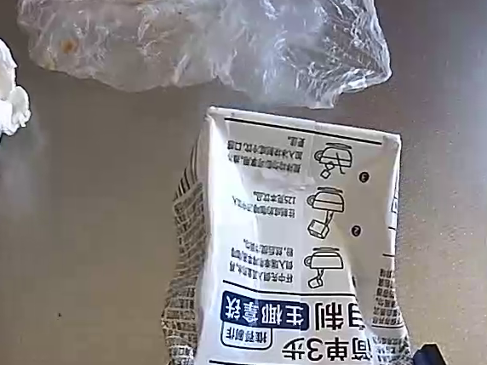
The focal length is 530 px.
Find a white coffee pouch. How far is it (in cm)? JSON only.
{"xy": [291, 293], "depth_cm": 11.1}
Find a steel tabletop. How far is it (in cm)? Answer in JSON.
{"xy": [9, 361], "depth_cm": 12.7}
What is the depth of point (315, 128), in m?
0.12
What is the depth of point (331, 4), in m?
0.17
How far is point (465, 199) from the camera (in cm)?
18.0
